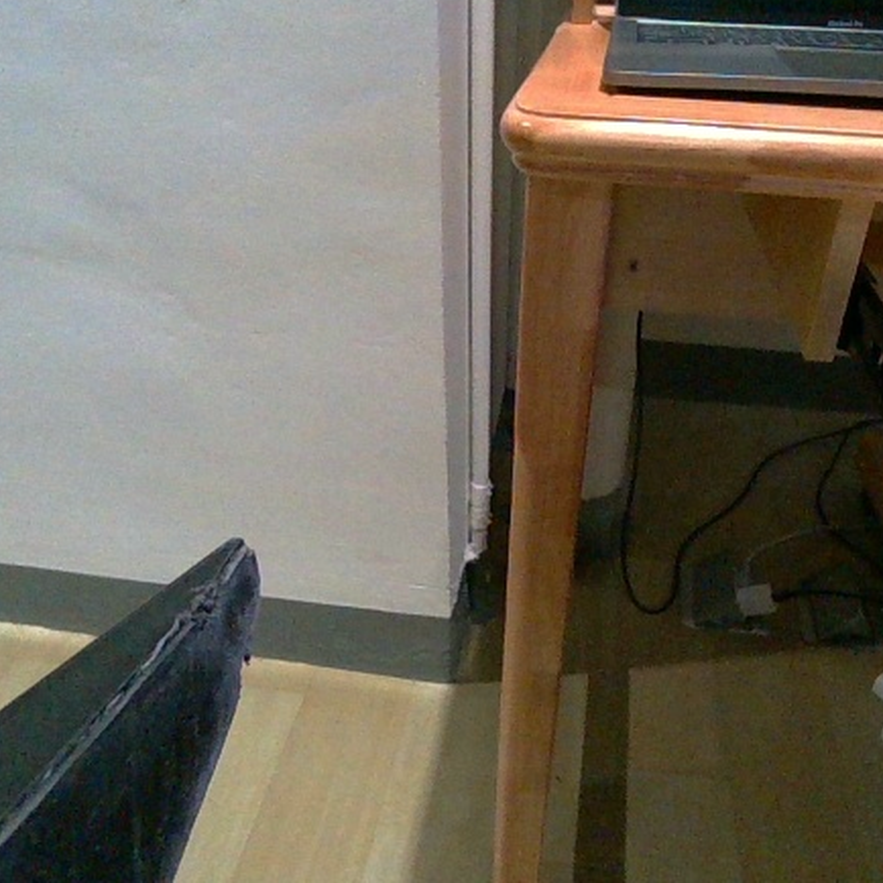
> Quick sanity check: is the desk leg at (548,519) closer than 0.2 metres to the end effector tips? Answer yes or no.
No
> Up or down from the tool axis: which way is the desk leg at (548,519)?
Down
